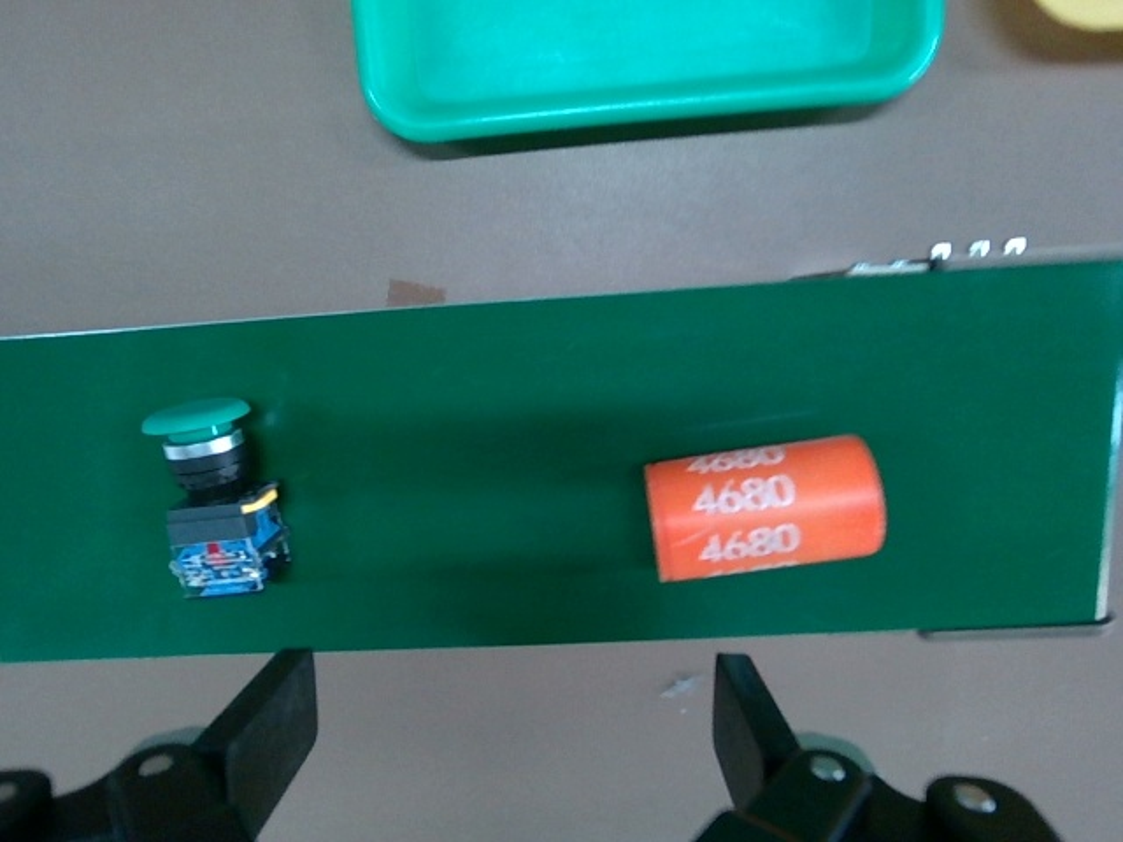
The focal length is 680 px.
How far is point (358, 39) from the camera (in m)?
0.299
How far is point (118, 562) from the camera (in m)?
0.302
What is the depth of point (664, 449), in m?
0.279
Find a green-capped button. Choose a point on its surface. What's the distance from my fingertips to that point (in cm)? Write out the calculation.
Where the fingertips would meet: pixel (521, 671), depth ≈ 16.4 cm
Green-capped button: pixel (193, 421), depth ≈ 27.0 cm
Ahead = object depth − fingertip depth = 27.0 − 16.4 = 10.6 cm
Right of the fingertips ≈ -13.8 cm
Down from the fingertips ≈ -6.1 cm
Straight-line distance = √(ahead² + right² + down²) = √(10.6² + (-13.8)² + (-6.1)²) = 18.4 cm
